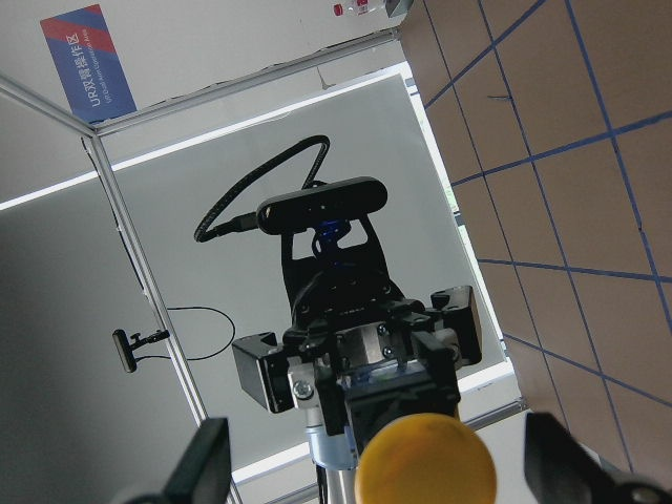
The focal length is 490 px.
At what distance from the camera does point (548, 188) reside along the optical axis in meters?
0.971

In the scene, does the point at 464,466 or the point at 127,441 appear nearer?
the point at 464,466

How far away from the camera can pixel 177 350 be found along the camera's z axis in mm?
1397

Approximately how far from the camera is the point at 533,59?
865 mm

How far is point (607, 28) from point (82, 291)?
233.9cm

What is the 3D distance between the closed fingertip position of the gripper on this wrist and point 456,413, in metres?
0.042

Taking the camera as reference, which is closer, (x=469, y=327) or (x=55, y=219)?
(x=469, y=327)

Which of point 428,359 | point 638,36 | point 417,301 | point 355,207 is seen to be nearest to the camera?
point 428,359

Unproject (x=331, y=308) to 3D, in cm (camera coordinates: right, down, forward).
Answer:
(-0.4, 3.4, 30.0)

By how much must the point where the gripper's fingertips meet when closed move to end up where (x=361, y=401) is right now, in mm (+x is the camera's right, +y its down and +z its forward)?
(-3, -5, 13)

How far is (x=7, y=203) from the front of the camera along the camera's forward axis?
2268 mm

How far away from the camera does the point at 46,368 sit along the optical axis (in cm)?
231.6

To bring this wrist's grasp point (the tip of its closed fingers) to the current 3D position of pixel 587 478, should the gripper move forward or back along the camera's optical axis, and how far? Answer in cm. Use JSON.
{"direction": "back", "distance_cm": 5.0}

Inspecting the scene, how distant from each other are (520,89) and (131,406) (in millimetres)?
2219

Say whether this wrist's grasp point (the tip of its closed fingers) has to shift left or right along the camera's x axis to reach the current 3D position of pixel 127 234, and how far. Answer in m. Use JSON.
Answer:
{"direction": "left", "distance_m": 0.586}

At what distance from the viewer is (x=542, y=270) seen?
1116 millimetres

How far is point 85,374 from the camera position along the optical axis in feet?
7.648

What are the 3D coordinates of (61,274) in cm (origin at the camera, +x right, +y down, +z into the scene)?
(-131.1, 10.7, 231.0)

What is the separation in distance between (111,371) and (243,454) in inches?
29.28

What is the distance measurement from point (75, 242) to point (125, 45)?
3.252 feet

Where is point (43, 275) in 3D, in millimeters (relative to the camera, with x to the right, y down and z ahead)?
(-1392, 111, 2303)

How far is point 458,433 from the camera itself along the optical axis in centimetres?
14.9

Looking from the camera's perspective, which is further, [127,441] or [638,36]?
[127,441]

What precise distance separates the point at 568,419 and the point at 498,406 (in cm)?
28.9

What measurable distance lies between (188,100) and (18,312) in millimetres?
1581

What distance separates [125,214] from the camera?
1.339m

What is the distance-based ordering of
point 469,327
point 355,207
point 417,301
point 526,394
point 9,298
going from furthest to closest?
1. point 9,298
2. point 526,394
3. point 355,207
4. point 417,301
5. point 469,327
